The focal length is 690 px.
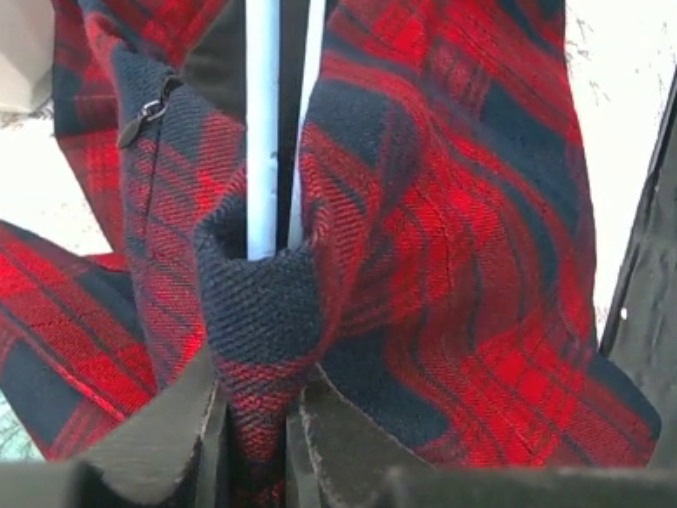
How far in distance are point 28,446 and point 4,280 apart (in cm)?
13.6

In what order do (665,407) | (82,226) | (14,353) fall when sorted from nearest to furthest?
(14,353) < (665,407) < (82,226)

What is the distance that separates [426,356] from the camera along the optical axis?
0.190 m

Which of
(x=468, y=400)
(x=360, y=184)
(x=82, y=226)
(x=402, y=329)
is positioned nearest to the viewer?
(x=360, y=184)

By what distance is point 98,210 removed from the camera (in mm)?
362

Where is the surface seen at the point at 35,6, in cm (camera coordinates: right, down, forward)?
(-16.1, -13.2, 34.9)

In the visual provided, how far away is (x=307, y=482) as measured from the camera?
74 mm

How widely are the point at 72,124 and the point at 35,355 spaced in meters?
0.178

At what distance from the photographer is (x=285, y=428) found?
102 mm

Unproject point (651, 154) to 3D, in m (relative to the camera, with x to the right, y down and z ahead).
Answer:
(0.166, -0.053, 0.383)

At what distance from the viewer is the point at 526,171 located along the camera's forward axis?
9.70 inches

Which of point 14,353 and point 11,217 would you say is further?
point 11,217

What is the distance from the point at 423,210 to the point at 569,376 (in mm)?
86

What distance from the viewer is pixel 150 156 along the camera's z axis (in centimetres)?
14.9

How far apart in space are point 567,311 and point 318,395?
0.527ft

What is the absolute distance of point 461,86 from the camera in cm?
25.2

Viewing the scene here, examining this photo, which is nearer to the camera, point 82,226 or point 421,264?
point 421,264

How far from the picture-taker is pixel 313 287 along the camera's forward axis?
0.102 m

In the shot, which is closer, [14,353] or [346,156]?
[346,156]

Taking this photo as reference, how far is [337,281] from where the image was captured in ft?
0.364

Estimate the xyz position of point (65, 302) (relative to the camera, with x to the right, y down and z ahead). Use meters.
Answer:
(-0.100, 0.018, 0.242)

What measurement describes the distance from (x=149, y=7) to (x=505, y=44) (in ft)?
0.461
